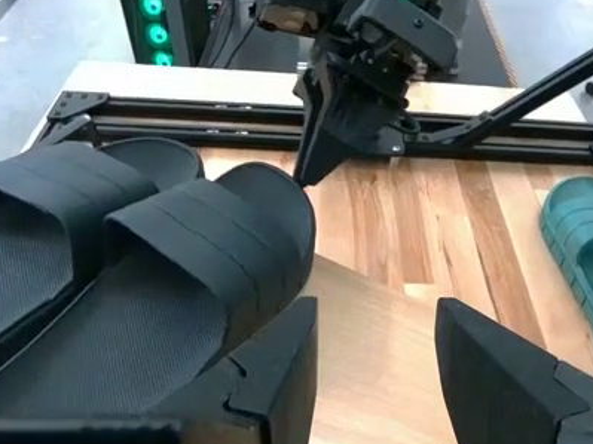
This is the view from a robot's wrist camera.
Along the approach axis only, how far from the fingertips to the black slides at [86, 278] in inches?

6

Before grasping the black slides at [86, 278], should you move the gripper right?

No

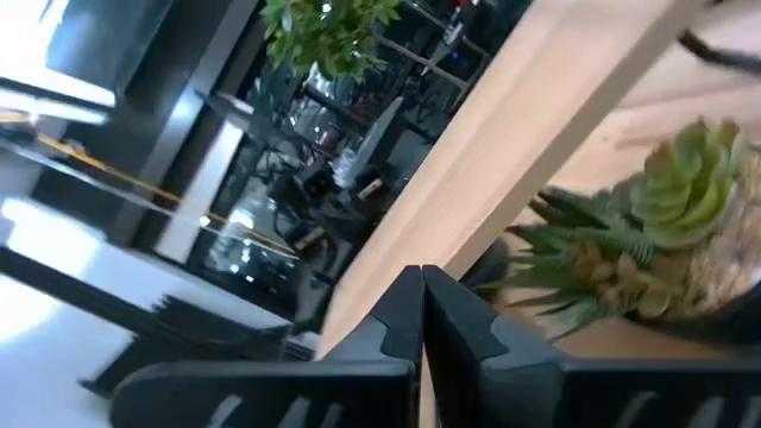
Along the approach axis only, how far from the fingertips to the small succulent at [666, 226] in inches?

3

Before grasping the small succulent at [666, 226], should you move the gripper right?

Yes

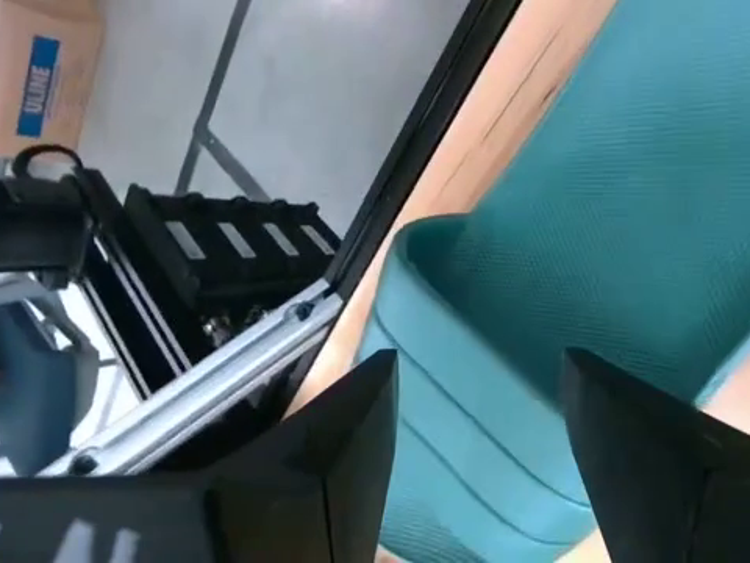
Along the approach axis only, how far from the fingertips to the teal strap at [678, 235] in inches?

2

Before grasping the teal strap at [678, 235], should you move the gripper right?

Yes

